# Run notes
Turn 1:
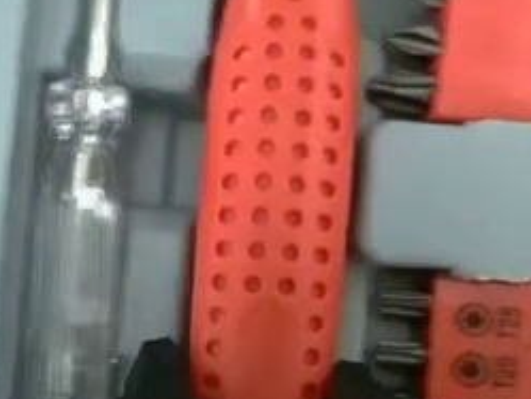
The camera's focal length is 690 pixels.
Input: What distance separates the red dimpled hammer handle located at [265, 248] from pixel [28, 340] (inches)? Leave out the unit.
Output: 1.5
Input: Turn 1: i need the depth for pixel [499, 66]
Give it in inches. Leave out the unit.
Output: 4.2
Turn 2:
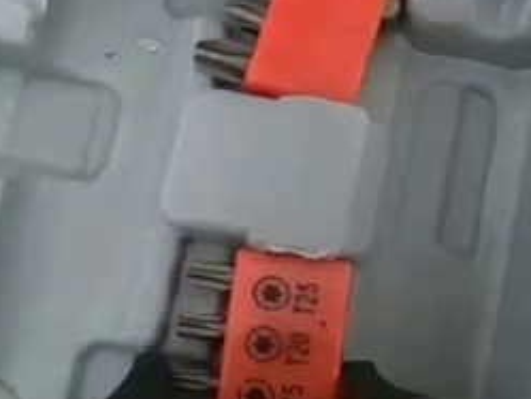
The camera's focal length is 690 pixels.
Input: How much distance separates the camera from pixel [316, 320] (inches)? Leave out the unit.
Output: 4.1
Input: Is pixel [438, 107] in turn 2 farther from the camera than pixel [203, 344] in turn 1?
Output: yes
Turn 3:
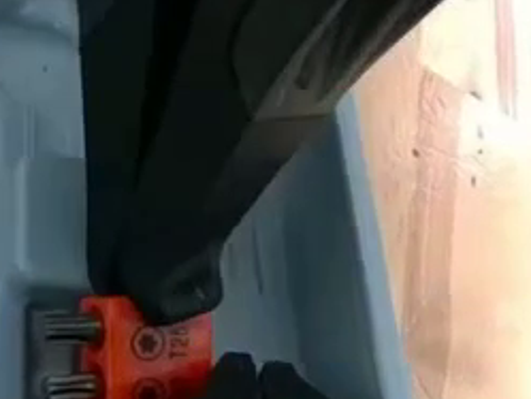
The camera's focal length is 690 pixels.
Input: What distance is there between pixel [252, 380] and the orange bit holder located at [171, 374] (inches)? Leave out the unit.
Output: 0.5
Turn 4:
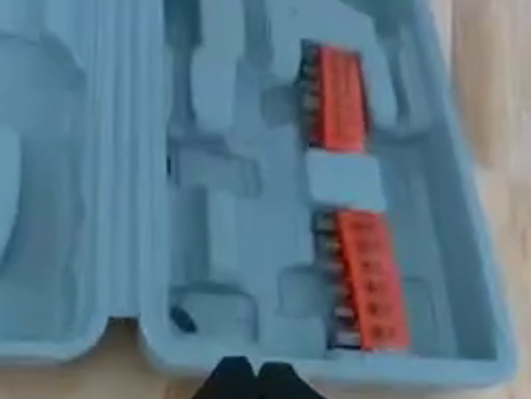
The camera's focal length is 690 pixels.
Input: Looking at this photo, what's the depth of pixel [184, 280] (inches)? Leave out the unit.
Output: 8.2
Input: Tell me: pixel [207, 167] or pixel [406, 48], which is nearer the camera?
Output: pixel [207, 167]
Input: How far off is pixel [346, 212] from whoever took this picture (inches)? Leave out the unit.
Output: 9.3
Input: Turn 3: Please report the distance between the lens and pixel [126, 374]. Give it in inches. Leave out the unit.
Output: 3.7
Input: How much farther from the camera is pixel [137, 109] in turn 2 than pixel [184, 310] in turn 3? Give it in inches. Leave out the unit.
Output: 0.9
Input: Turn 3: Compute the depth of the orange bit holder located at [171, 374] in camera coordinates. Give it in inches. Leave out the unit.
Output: 3.8
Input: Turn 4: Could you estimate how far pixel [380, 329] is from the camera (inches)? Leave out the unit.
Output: 8.5
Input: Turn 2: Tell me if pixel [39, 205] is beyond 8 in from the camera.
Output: no
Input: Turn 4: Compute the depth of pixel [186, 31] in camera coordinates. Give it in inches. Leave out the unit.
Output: 10.4
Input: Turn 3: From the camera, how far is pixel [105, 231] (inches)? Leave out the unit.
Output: 3.8
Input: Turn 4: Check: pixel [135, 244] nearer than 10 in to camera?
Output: yes
